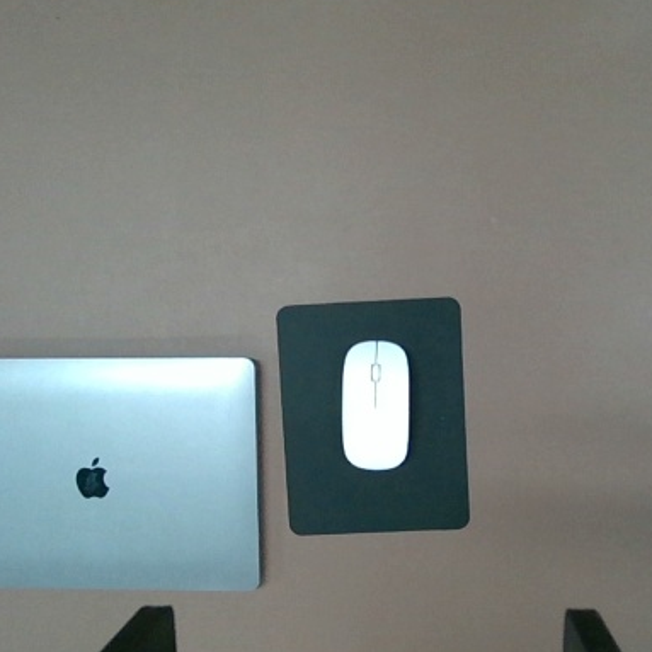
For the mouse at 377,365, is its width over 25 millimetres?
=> yes
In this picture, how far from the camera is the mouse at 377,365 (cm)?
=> 57.2 centimetres
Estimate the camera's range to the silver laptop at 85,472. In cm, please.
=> 59.2 centimetres
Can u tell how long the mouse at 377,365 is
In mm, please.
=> 113 millimetres
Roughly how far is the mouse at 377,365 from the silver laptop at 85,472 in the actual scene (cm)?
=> 28.1 centimetres
